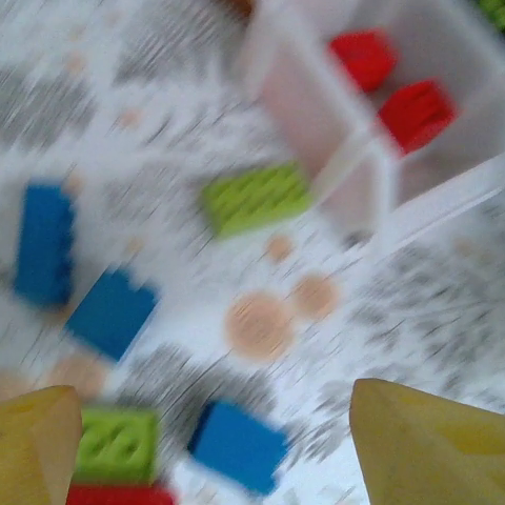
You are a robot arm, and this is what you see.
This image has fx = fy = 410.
What horizontal direction, left or right, takes the blue lego at [238, 445] to the green lego at [115, 444] in this picture?
Left.
To move away from the blue lego at [238, 445], should the gripper go up or down in the image?
Up.
